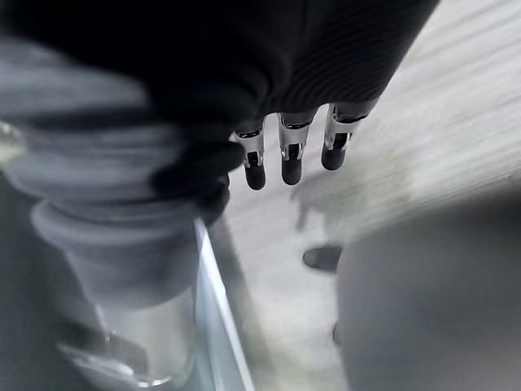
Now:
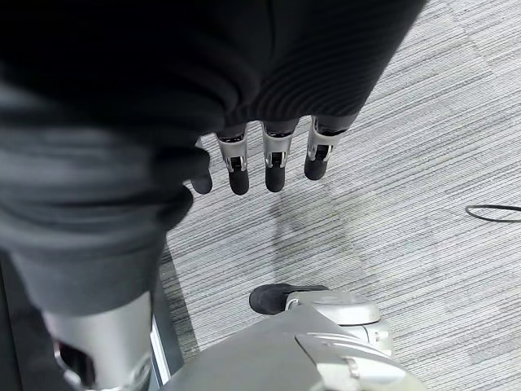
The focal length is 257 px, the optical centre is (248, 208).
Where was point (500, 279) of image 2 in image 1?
out of view
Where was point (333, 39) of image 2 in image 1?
on the gripper
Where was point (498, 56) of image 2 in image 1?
out of view
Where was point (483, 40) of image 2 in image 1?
out of view
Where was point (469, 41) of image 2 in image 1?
out of view
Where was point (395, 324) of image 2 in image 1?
hidden
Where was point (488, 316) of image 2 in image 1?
out of view
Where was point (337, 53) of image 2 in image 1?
on the gripper
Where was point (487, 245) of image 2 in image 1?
out of view
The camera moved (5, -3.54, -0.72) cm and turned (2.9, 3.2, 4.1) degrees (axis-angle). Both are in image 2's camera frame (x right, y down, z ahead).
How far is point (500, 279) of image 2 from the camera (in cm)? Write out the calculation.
Match in image 1: out of view, so can't triangulate
Estimated depth ≈ 52.2 cm
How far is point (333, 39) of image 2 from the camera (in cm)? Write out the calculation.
Match in image 1: it moves with the camera, so can't triangulate
Estimated depth ≈ 6.2 cm
